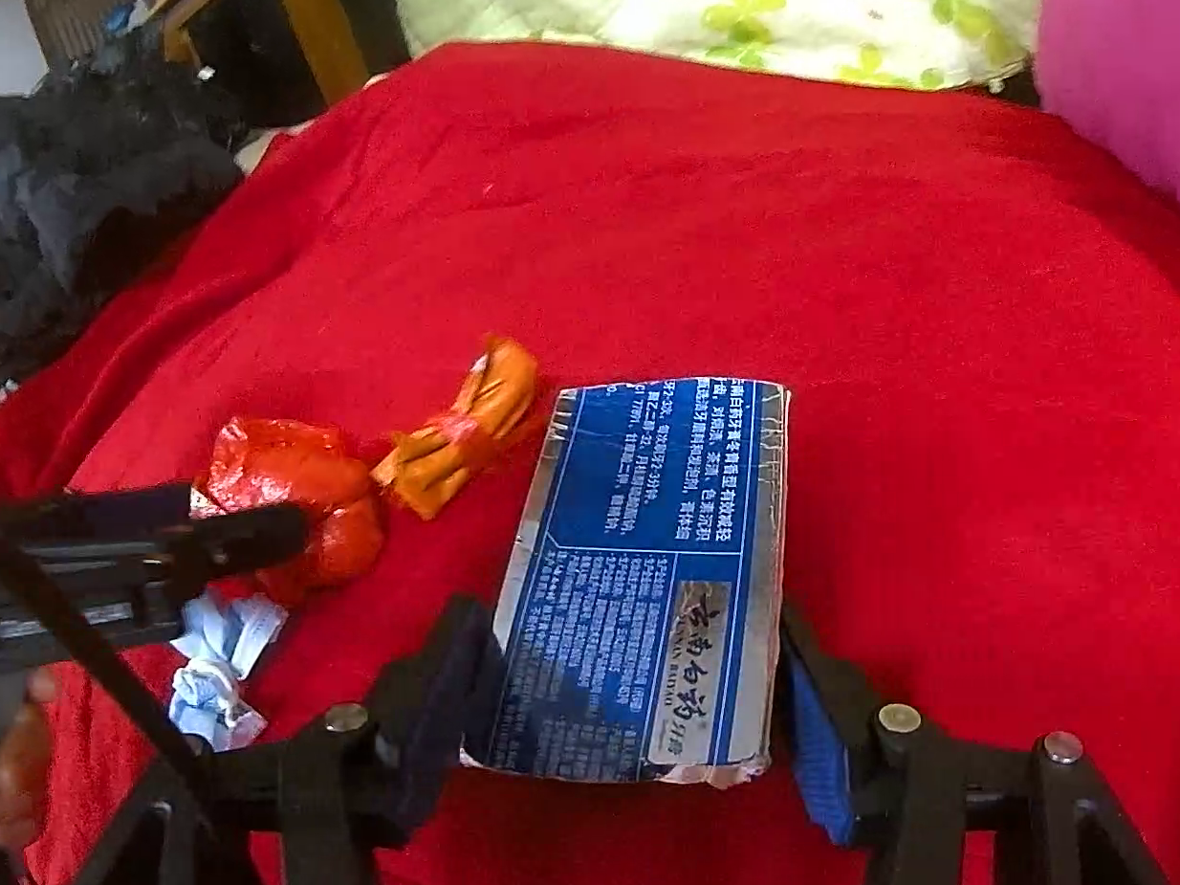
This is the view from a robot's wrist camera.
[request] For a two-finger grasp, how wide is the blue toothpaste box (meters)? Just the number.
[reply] 0.053
